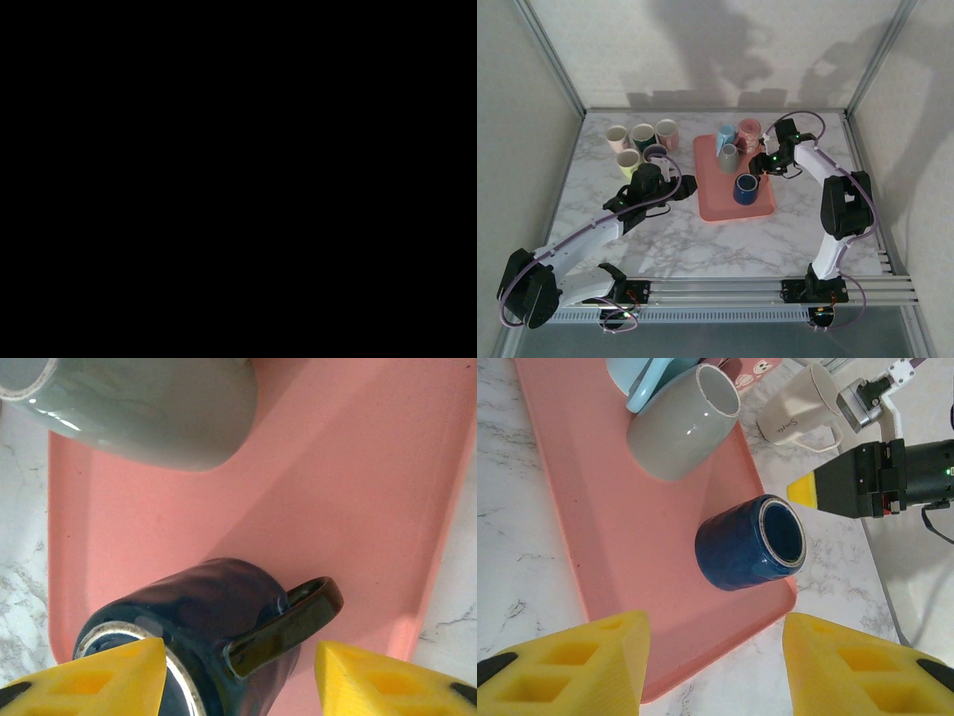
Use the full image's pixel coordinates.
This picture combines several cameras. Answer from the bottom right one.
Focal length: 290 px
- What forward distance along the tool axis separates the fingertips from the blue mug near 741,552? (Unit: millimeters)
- 159 mm.
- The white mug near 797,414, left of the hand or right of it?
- The white mug near 797,414? right.
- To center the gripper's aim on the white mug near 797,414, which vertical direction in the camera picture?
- It has to go up to point at the white mug near 797,414.
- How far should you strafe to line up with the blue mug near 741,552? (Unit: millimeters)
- That's 21 mm to the right.
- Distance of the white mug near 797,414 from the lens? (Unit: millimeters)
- 413 mm.
